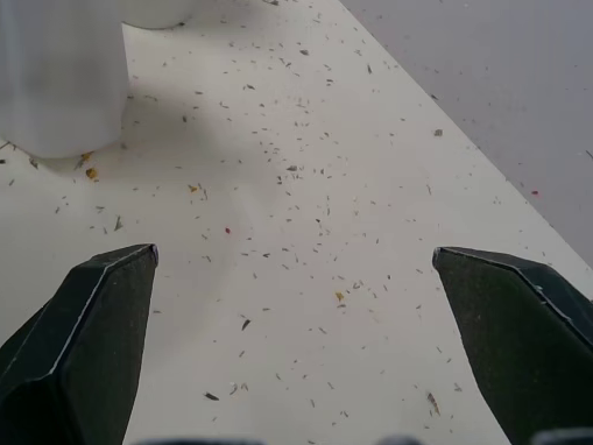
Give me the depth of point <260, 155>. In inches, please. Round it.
Roughly 12 in.

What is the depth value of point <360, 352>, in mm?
Maybe 256 mm.

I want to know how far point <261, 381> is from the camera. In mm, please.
Looks like 227 mm.

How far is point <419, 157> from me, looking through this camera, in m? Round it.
Looks like 0.35 m.

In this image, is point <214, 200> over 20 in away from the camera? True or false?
False

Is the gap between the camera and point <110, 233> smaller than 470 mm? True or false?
True

